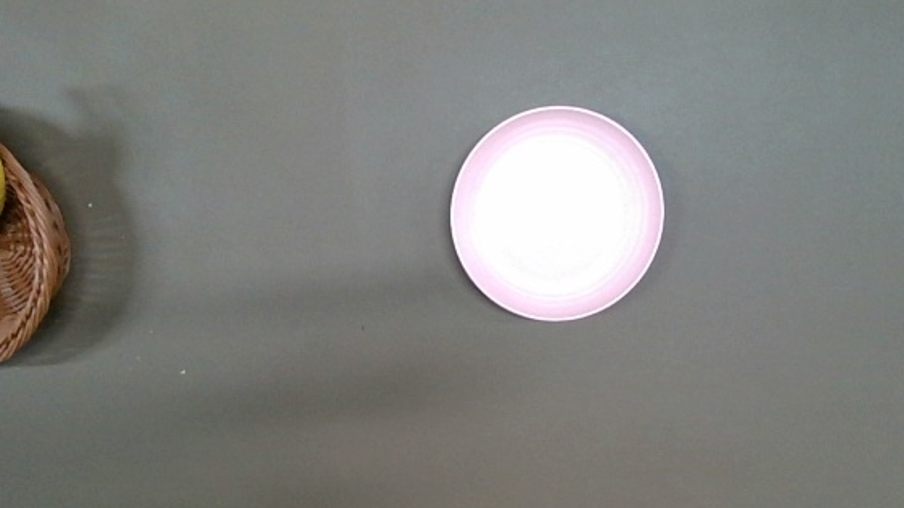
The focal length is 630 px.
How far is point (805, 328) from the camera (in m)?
0.609
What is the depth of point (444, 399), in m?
0.626
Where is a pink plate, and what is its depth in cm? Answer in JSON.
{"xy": [558, 198], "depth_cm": 58.5}
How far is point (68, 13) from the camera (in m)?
0.567
